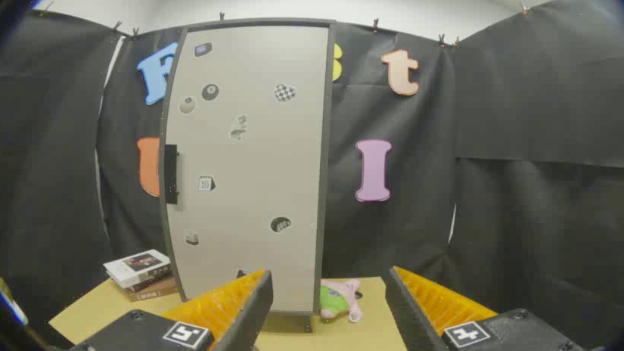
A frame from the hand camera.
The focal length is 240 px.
the spot at pixel <470, 61> depth (m):
0.97
Euclidean the spot at pixel <343, 225>–the spot at pixel <381, 245> (m):
0.26
the spot at pixel <381, 245> z-depth (m):
1.24
